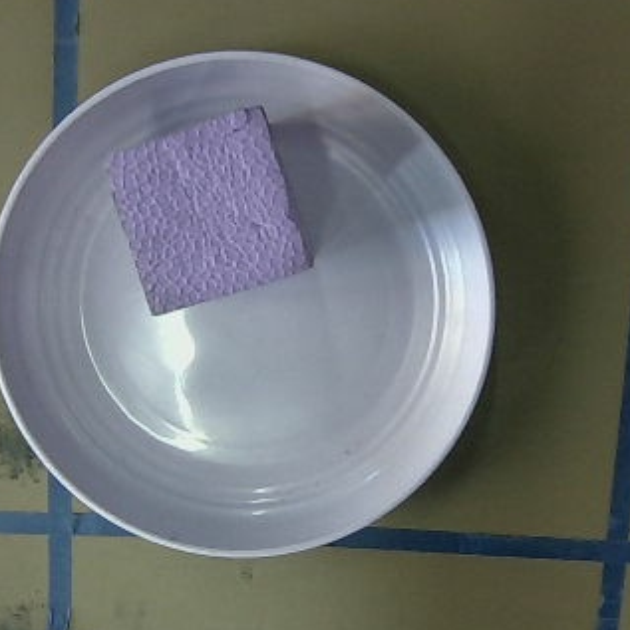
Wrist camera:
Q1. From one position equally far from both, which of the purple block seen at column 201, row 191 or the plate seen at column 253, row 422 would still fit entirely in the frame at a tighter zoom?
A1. the purple block

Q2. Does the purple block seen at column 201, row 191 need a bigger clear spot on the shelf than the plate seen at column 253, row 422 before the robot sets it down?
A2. no

